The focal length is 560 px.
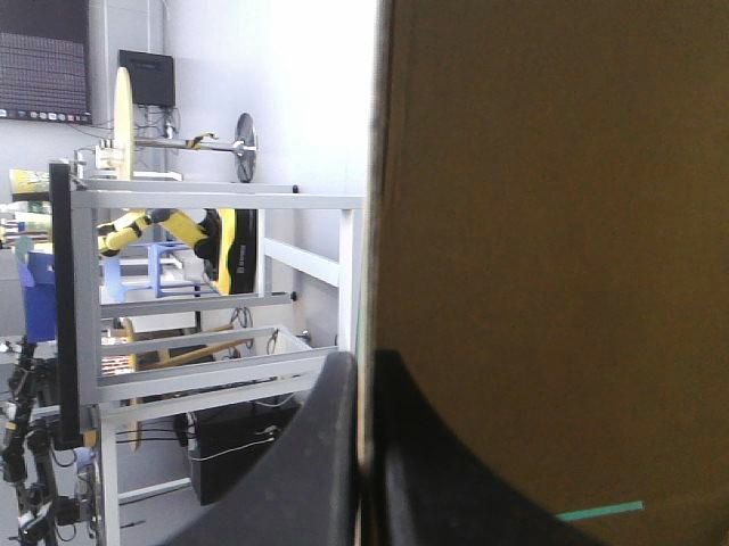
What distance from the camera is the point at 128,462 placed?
245.1 centimetres

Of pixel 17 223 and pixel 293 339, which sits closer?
pixel 17 223

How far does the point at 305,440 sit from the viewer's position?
3.26 inches

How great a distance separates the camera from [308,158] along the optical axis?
2.40m

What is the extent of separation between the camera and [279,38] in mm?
2629

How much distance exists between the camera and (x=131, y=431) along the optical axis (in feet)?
8.00

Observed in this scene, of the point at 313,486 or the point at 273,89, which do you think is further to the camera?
the point at 273,89

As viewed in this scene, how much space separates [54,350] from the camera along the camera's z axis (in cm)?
168.6

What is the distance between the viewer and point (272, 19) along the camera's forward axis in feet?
8.83

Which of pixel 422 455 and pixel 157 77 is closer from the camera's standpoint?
pixel 422 455

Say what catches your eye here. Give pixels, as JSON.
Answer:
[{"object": "box", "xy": [547, 228]}]

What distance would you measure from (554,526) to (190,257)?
3.38 meters

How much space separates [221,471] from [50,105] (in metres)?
3.17

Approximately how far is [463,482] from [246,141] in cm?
291.5

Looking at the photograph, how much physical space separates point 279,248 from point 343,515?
2.73 metres

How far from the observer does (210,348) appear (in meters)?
2.79

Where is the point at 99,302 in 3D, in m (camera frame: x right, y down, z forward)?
(-0.654, 0.144, 1.425)

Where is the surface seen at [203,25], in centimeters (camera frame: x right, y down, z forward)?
(-100.1, -140.5, 362.4)
